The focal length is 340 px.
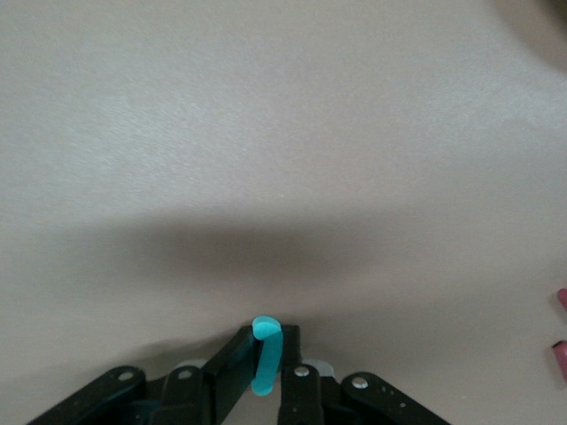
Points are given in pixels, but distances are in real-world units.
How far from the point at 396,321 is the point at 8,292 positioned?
0.557 feet

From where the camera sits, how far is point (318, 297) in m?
0.161

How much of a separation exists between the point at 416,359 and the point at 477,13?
174mm

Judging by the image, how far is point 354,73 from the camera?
0.514 feet

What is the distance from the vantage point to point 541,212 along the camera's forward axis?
183 millimetres

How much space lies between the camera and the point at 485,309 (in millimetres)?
180

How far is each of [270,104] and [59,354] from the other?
0.137m

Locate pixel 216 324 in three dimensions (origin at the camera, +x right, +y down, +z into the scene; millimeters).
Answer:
(-31, 48, 152)

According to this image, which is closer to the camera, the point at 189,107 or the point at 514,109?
the point at 189,107

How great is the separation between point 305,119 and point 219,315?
0.096 metres

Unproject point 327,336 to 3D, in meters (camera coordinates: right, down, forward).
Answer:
(0.020, 0.057, 0.163)

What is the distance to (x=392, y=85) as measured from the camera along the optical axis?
6.34 inches

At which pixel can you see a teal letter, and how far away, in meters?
[266, 354], 0.148 meters

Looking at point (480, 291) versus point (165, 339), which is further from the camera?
point (480, 291)

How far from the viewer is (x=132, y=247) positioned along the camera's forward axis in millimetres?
143

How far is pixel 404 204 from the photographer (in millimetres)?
166

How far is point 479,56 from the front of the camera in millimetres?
169
